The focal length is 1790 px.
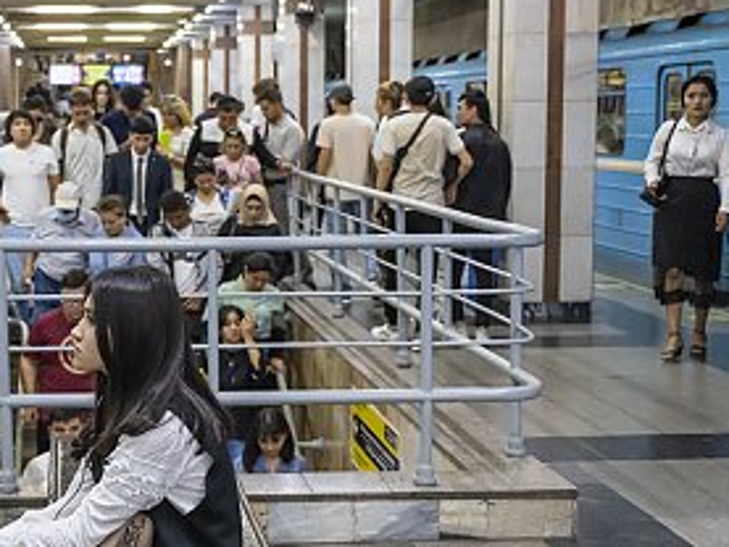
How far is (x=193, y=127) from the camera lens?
15513 mm

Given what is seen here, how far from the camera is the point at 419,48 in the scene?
40.6 metres

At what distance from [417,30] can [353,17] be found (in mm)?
17548

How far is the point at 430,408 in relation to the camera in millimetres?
7014

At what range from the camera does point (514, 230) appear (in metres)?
7.37

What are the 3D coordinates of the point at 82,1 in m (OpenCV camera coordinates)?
(-5.87, -5.70, 37.25)

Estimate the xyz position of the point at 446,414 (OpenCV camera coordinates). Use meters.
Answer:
(0.37, 0.65, 8.32)

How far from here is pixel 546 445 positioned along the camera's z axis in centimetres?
858

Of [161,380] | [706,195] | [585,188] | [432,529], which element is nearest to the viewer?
[161,380]

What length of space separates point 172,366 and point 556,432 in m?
5.39

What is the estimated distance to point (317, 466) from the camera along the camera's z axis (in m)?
11.9

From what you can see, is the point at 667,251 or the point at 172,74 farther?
the point at 172,74

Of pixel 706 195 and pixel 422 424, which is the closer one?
pixel 422 424

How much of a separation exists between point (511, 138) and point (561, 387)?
3.71m

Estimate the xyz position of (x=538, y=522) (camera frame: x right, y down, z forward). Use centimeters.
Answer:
(65, 94, 683)

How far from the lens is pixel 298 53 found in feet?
94.9

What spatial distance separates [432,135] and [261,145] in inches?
107

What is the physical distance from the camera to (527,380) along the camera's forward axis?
23.4ft

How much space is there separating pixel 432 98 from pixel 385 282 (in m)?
1.67

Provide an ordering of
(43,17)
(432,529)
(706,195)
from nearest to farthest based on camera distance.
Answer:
(432,529), (706,195), (43,17)

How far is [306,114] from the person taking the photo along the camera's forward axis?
93.1 feet

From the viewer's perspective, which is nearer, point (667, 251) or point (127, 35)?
point (667, 251)

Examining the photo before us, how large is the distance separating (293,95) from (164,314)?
25636 mm
